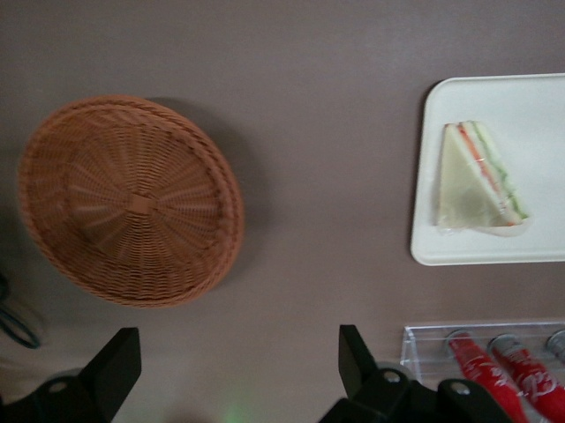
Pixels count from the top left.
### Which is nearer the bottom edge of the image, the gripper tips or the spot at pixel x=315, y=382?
The spot at pixel x=315, y=382 is closer to the bottom edge than the gripper tips.

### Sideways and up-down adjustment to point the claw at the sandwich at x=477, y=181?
Correction is 24.4 cm right and 5.2 cm up.

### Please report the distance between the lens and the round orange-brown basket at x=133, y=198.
Roughly 47.6 cm.

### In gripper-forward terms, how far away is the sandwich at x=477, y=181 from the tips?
About 25.5 cm, forward only.

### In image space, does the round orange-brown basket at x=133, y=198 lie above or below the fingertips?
In the picture, the round orange-brown basket at x=133, y=198 is above the fingertips.

